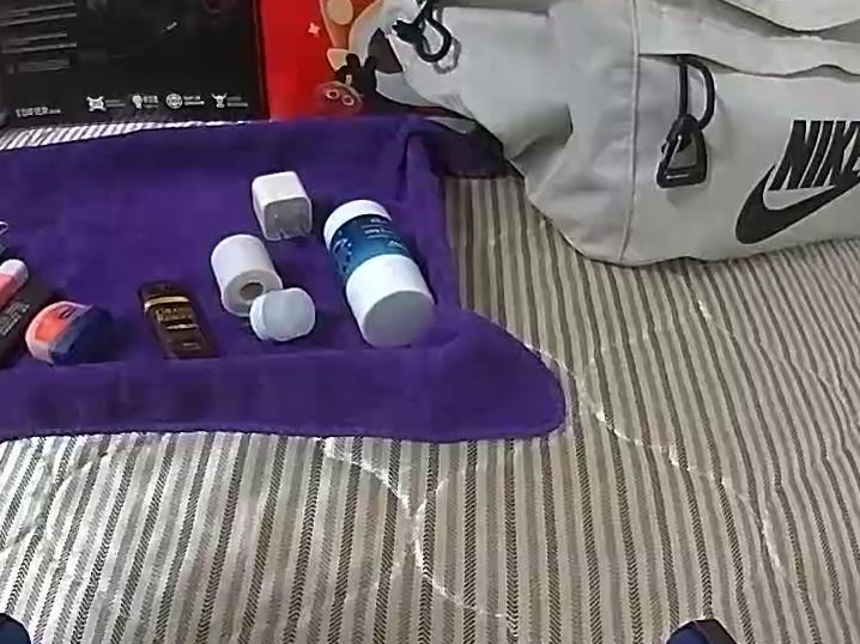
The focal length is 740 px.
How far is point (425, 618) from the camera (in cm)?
25.8
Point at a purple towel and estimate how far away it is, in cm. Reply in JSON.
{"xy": [104, 218], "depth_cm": 42.0}
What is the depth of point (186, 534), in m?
0.284
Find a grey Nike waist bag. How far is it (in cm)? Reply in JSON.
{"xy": [690, 93], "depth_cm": 30.8}
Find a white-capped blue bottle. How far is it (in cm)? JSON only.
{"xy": [391, 299], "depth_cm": 31.9}
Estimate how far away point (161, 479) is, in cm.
30.1
